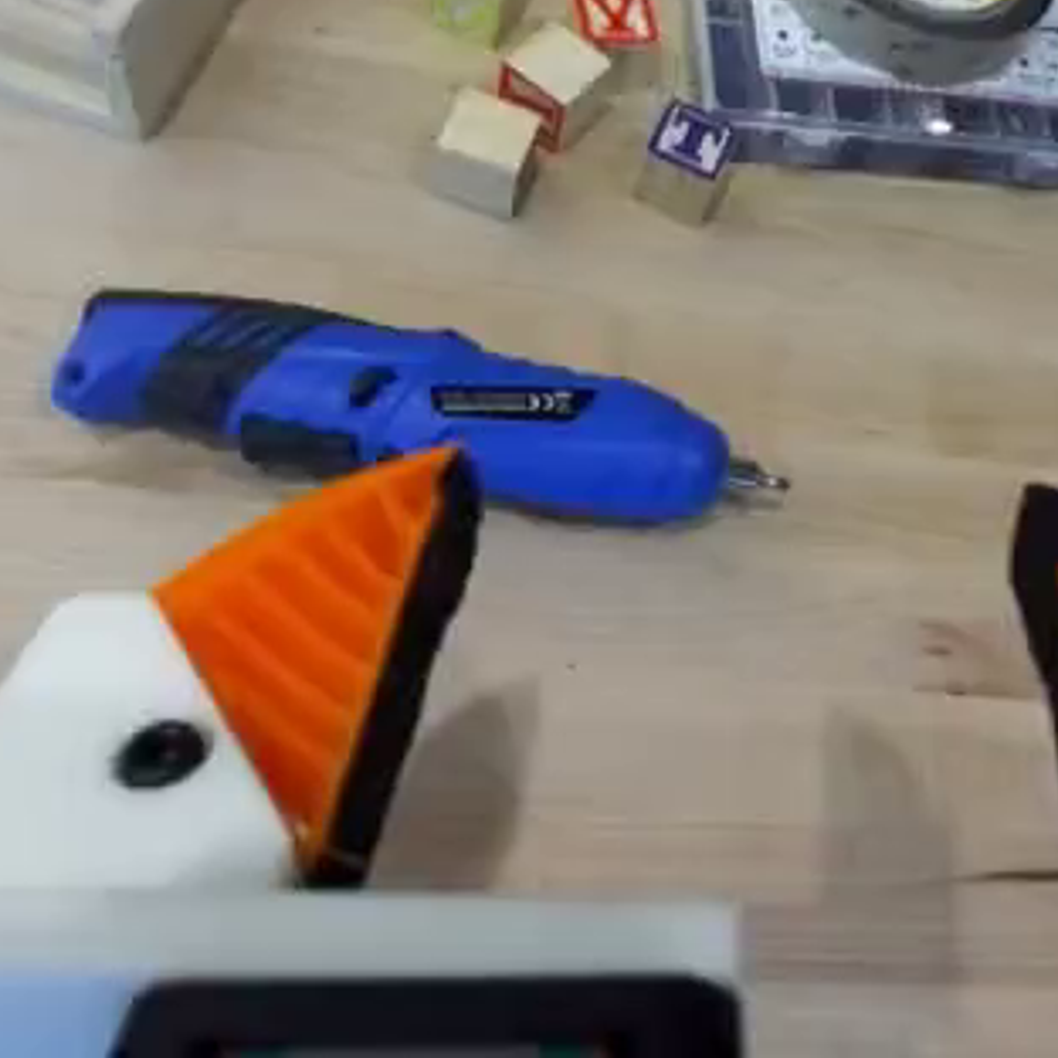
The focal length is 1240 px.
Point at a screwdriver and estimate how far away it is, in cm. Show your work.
Position in the image: (391, 415)
Edge pixels: (67, 349), (768, 471)
Size in pixels = sqrt((768 - 67)**2 + (471 - 349)**2) = 712 px
Actual size ~ 22.3 cm
Distance = focal length * actual size / size in pixels = 1240 * 22.3 / 712 = 38.8 cm
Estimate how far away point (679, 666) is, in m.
0.405
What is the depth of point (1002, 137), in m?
0.498
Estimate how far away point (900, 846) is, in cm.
39.9
